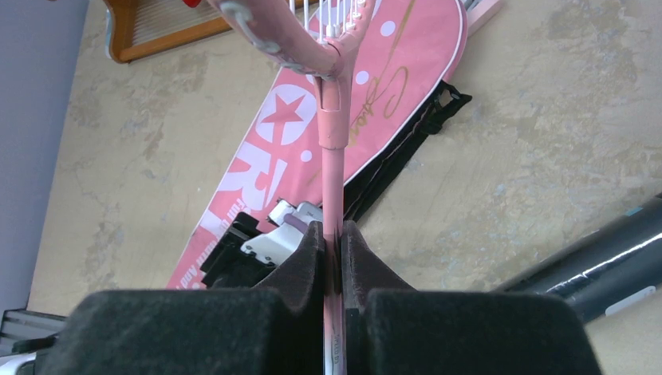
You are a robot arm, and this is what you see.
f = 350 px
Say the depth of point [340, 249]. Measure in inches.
~4.2 inches
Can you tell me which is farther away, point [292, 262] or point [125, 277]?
point [125, 277]
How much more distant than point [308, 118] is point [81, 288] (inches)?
~6.6 inches
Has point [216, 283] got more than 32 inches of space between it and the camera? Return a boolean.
false
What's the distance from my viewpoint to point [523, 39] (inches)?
~16.2 inches
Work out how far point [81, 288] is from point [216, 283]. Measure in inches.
~18.6 inches
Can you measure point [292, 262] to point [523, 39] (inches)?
~17.5 inches
